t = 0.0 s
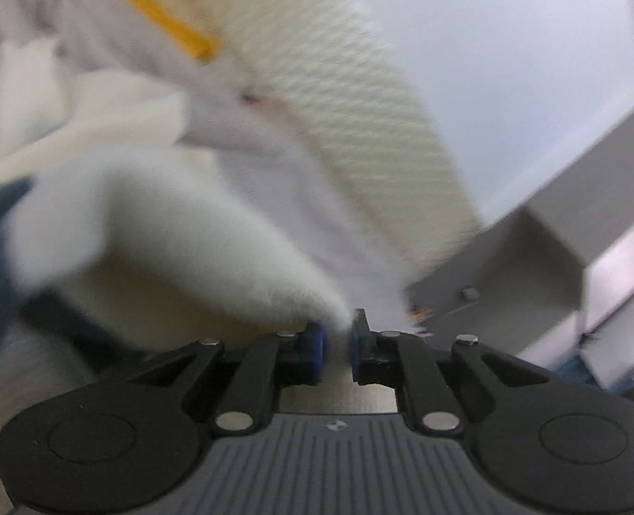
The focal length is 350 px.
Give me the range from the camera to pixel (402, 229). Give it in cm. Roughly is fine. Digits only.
132
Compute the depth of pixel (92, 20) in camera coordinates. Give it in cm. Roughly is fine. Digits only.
39
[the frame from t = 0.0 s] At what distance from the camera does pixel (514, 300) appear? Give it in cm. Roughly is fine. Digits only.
149
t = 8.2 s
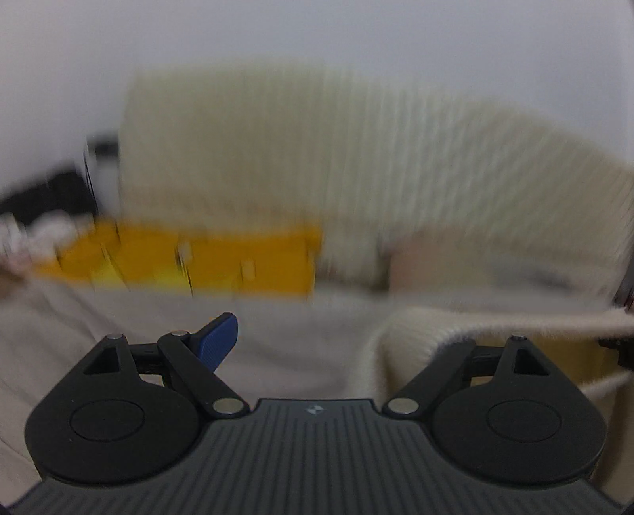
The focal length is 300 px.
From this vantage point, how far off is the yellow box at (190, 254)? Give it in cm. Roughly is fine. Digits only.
62
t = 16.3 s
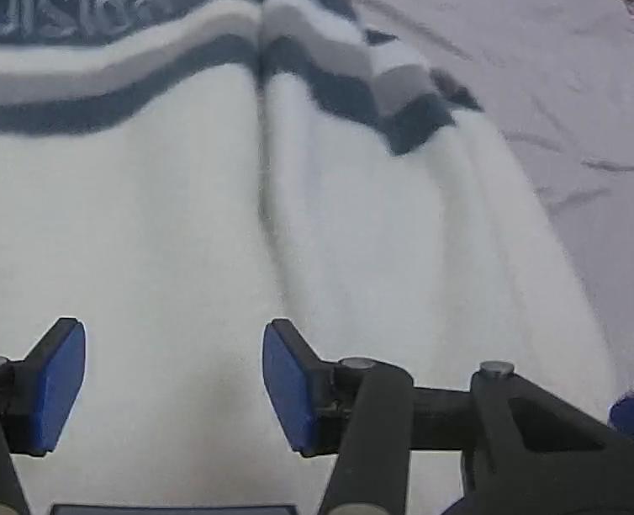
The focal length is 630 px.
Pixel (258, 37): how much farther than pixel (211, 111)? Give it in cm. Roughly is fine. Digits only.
6
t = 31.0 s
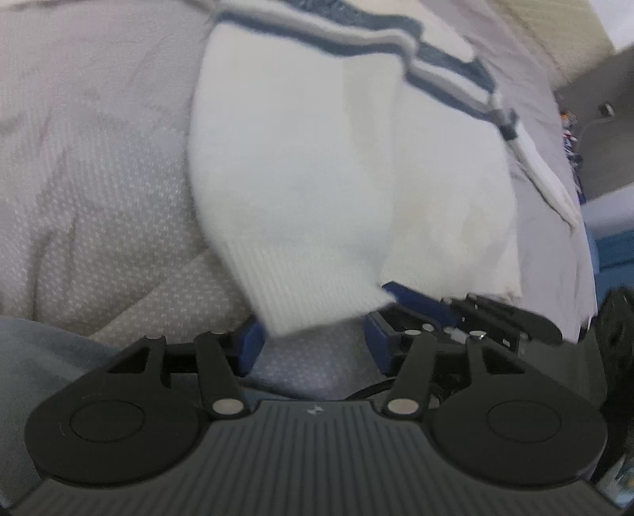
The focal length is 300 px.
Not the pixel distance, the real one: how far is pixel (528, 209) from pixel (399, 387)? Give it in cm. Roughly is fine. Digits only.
55
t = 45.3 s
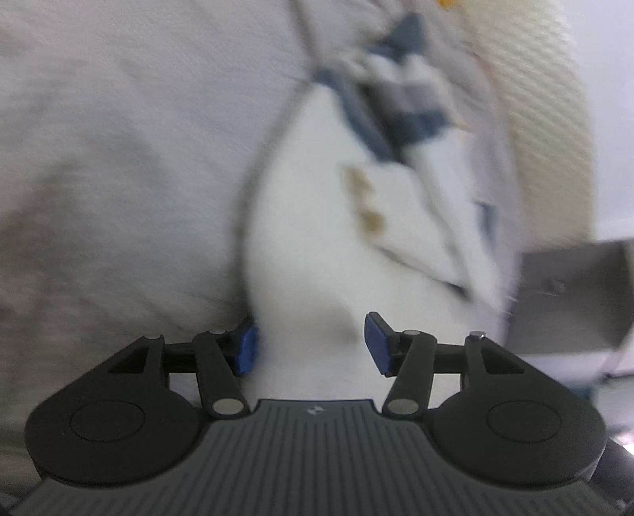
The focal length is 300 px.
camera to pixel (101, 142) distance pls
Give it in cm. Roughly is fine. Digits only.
12
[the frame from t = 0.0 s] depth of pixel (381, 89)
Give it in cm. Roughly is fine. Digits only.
100
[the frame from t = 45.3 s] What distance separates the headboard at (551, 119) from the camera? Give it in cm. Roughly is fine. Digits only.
76
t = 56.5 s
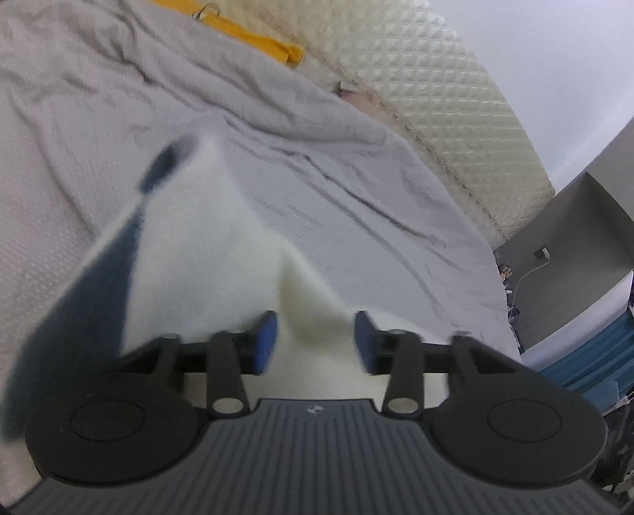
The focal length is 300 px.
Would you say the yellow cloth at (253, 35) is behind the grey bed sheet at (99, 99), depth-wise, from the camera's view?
yep
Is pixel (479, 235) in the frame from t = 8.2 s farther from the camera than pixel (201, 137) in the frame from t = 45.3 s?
yep
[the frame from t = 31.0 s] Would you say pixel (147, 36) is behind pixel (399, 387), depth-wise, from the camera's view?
yep
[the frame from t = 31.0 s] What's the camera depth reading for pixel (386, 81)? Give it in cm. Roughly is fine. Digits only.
28
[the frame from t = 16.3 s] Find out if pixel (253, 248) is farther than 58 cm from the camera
nope
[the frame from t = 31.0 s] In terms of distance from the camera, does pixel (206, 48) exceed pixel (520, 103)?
nope
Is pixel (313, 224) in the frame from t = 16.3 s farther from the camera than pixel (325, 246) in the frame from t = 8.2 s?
nope
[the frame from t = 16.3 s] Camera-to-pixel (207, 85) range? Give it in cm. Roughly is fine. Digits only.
34
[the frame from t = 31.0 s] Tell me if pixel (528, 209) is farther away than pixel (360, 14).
yep
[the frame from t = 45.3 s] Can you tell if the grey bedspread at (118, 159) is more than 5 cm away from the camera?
yep
